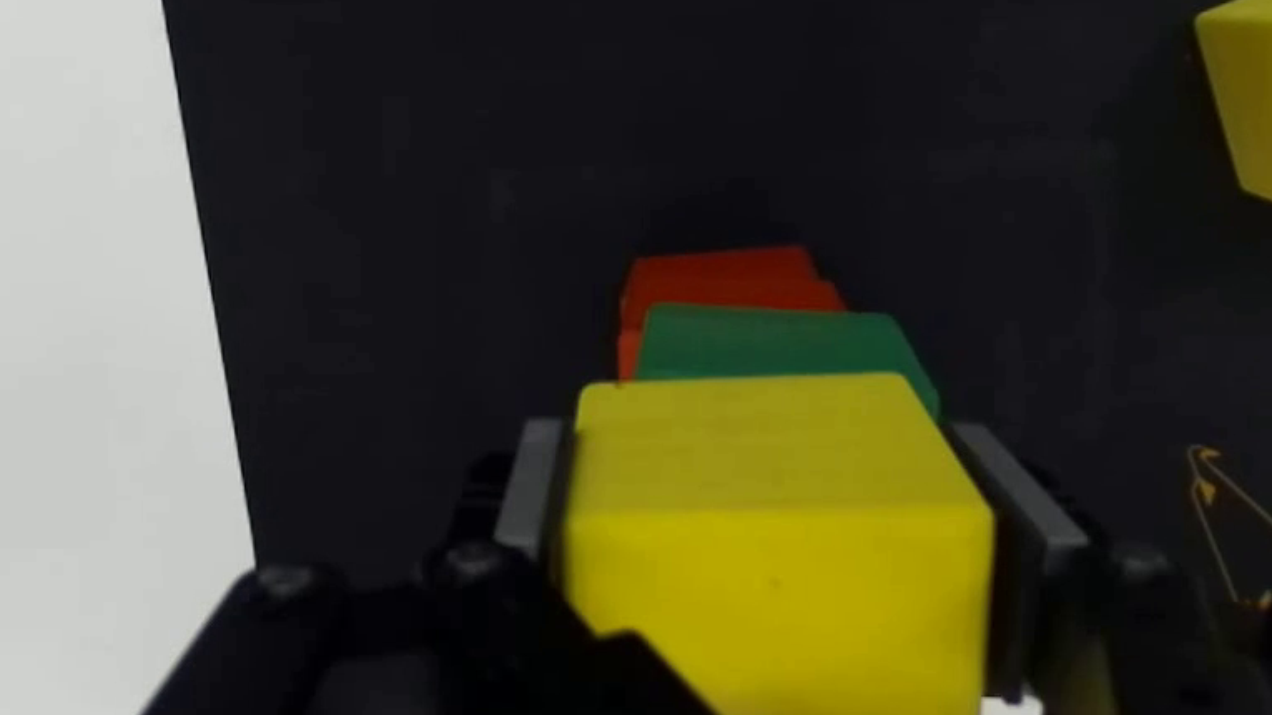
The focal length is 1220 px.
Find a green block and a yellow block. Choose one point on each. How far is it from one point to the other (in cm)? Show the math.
Green block: at (709, 343), depth ≈ 22.9 cm
Yellow block: at (775, 509), depth ≈ 14.1 cm
Gap across the image ≈ 2.0 cm
Depth gap = 22.9 - 14.1 = 8.8 cm
Total distance = sqrt(gap across the image^2 + depth gap^2) = sqrt(2.0^2 + 8.8^2) = 9.0 cm
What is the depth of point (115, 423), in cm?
41.1
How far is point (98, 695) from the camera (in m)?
0.449
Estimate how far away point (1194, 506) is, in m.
0.361
